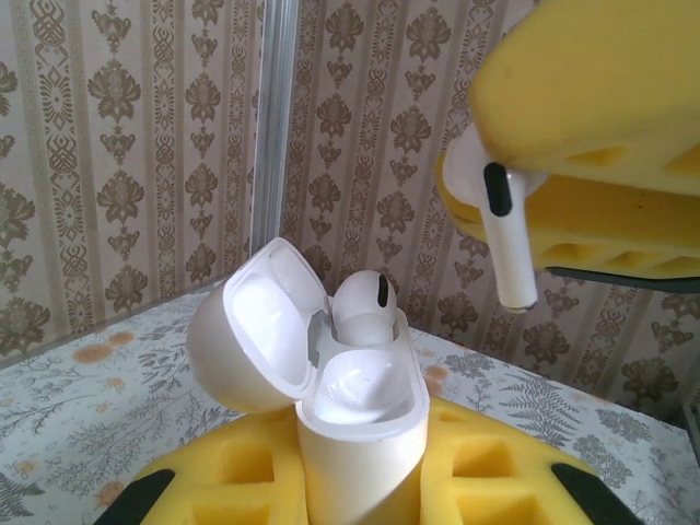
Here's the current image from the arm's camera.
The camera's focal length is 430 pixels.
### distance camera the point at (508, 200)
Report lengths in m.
It's 0.062 m away.

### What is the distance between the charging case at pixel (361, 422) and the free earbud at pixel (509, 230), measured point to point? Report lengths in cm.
roughly 3.6 cm

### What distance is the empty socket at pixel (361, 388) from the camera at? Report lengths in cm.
Depth: 6.8 cm.

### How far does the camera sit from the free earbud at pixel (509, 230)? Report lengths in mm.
Depth: 63 mm.

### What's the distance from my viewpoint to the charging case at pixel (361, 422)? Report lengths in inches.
2.5 in or so.

